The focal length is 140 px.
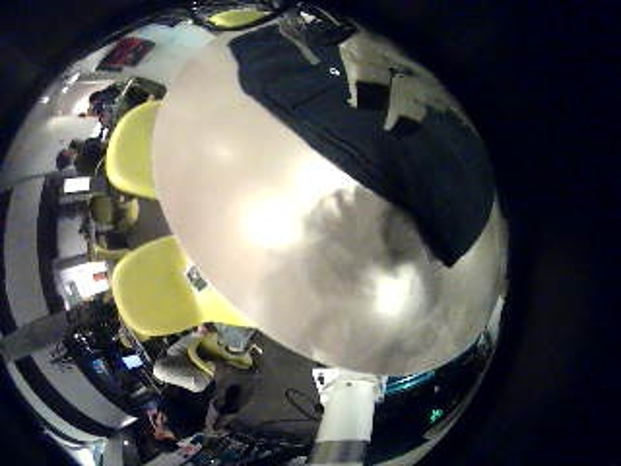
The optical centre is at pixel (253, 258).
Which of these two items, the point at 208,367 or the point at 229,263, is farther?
the point at 208,367

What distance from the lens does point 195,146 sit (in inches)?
6.90

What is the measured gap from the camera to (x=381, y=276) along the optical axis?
0.103m

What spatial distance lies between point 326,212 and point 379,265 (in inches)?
2.64

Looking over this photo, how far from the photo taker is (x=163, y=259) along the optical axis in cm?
65.9

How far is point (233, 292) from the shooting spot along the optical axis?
19.1cm

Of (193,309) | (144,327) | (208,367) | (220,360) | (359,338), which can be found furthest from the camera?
(220,360)

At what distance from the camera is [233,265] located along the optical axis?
0.182 m

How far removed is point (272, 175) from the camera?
0.441ft

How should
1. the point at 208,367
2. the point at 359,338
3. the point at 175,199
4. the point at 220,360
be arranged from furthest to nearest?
the point at 220,360, the point at 208,367, the point at 175,199, the point at 359,338

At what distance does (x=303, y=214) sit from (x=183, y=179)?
191mm

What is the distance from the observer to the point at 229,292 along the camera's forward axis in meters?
0.195

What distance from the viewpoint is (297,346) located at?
15.9 centimetres

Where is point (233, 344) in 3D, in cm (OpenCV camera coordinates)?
(-16.7, 75.5, 115.1)

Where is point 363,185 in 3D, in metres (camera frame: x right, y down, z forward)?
(0.094, -0.062, 0.096)

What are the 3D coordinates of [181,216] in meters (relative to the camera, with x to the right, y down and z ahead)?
(-0.116, -0.068, 0.216)

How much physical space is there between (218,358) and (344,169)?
1643 millimetres

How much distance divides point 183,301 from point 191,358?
2.606ft

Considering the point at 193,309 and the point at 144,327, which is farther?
the point at 193,309

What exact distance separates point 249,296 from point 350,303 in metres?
0.115

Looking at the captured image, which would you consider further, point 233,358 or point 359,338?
point 233,358

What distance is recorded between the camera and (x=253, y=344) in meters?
1.253

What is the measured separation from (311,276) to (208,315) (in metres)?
0.716
